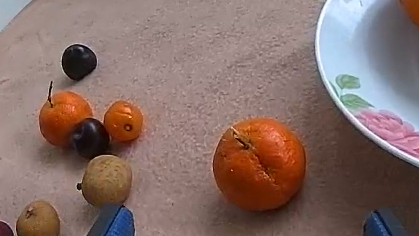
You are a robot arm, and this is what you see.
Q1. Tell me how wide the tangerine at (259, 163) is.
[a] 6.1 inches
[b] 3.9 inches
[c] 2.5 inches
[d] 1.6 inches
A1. [d] 1.6 inches

